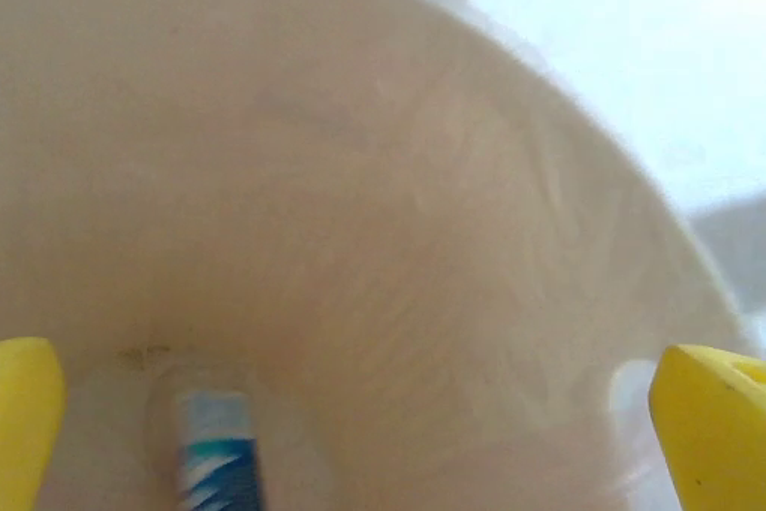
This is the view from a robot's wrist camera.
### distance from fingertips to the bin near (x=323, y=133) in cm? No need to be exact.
Roughly 15 centimeters.

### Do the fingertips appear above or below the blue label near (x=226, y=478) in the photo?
Above.

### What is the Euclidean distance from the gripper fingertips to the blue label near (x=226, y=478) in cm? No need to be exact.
Roughly 30 centimeters.

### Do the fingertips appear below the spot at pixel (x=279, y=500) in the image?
No.

